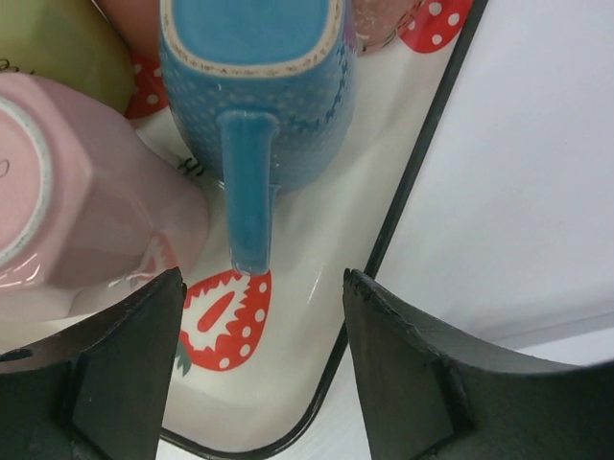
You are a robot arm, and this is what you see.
**Question:** How much distance separates the camera from the spot at column 52, row 307?
**Answer:** Roughly 11.4 centimeters.

**Question:** How far back from the lens is the spot at column 305, row 169?
**Answer:** 17.9 centimeters from the camera.

**Question:** Say the depth of the spot at column 56, row 146.
**Answer:** The spot at column 56, row 146 sits about 9.8 centimeters away.

**Question:** Which has the lower depth value, the spot at column 79, row 35 or the spot at column 60, row 413?
**Answer:** The spot at column 60, row 413 is nearer the lens.

**Question:** Guess how far the spot at column 393, row 101 is from the lens.
**Answer:** About 21.9 centimeters from the camera.

